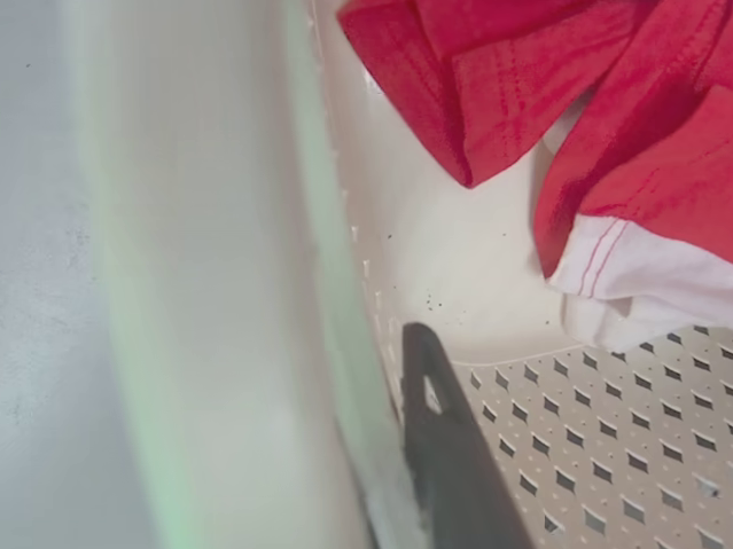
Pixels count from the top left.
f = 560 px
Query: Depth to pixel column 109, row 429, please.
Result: Roughly 385 millimeters.
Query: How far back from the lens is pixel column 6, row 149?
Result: Roughly 327 millimeters.
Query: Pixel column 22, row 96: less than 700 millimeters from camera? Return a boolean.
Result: True
